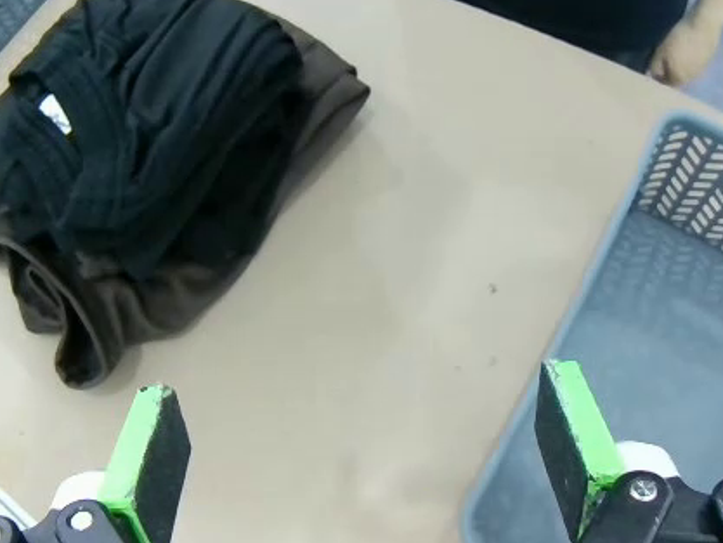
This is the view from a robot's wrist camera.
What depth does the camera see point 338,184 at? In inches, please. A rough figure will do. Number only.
20
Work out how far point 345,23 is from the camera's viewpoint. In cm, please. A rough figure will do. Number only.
57
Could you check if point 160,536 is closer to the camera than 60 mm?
No.
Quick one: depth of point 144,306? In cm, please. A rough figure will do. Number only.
45
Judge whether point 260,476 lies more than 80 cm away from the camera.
No.
